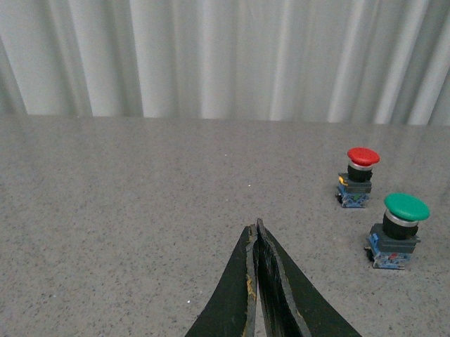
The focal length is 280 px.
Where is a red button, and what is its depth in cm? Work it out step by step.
Pixel: (361, 156)
Edge pixels: (349, 156), (379, 156)
Size in pixels = 379 − 349 = 30 px
Actual size ≈ 3.6 cm
Depth = focal length × actual size / size in pixels = 280 × 3.6 / 30 = 33.6 cm
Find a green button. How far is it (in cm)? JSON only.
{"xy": [408, 207], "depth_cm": 25.6}
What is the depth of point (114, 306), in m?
0.251
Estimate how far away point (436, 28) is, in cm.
57.1
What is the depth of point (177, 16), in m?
0.592
